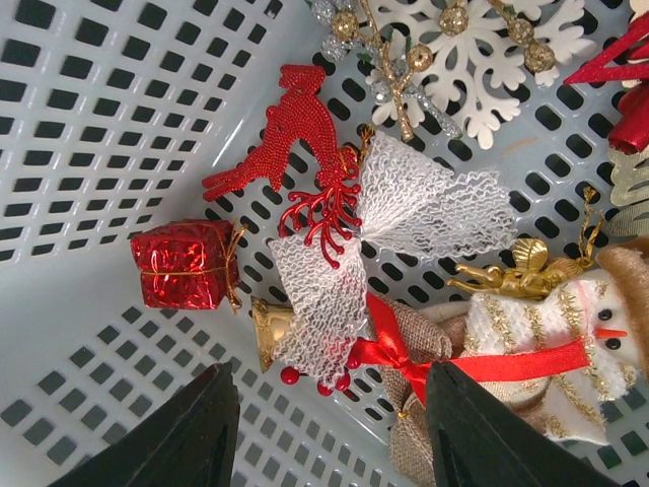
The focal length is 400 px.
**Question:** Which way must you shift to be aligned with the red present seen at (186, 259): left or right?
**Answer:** Left

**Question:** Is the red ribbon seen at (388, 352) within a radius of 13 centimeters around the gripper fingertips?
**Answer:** Yes

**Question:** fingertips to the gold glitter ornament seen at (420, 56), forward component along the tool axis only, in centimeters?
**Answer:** 7.0 centimeters

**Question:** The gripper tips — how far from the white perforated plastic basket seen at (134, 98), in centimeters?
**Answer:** 10.6 centimeters

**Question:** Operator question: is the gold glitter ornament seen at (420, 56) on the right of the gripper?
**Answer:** Yes

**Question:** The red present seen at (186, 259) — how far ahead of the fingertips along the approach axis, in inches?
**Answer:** 2.7 inches

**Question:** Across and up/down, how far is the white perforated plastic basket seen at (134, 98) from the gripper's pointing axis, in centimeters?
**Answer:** Left by 6.3 centimeters and up by 5.9 centimeters

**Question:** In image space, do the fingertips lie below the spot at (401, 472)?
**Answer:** No

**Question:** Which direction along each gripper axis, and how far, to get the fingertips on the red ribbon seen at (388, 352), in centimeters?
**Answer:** Right by 2.4 centimeters, down by 3.8 centimeters and forward by 5.5 centimeters

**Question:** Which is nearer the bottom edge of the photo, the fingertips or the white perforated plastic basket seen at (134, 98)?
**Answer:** The fingertips

